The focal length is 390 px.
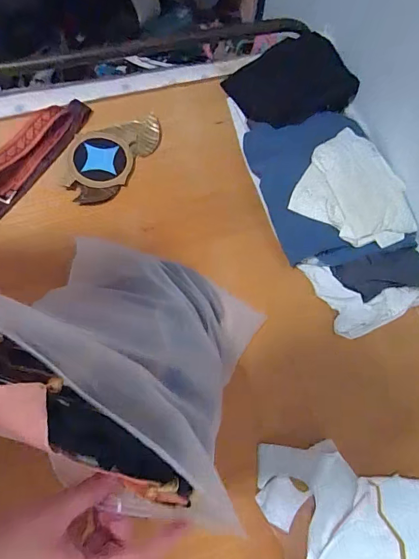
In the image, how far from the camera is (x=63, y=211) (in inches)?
26.35

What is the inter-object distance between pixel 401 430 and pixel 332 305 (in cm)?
21.9

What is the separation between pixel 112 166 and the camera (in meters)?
0.701

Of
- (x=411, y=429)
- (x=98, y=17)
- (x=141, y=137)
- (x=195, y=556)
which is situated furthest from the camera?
(x=98, y=17)

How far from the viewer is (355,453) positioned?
59.1 cm

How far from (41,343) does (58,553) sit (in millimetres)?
141

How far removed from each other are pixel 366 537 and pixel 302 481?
120 mm

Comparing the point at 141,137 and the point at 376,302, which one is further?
the point at 141,137

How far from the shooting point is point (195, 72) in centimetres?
79.4

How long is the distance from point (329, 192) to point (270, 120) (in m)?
0.202

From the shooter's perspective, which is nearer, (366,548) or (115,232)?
(366,548)

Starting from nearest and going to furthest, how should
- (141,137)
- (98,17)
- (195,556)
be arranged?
(195,556) → (141,137) → (98,17)

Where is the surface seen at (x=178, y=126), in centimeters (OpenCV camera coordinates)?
(-6.0, -29.3, 75.2)

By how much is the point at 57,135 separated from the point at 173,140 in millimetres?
210

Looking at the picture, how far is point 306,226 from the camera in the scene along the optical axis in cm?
63.1

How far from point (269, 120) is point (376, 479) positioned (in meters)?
0.628

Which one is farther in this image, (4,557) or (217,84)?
(217,84)

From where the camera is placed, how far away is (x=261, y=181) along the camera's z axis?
0.683m

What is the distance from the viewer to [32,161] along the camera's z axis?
68.7cm

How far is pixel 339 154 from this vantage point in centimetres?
66.3

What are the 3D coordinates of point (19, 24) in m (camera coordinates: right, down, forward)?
(-0.576, -0.773, 1.205)

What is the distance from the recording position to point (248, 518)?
1.697 feet

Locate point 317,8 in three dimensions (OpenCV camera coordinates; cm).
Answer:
(35.4, -88.3, 128.6)
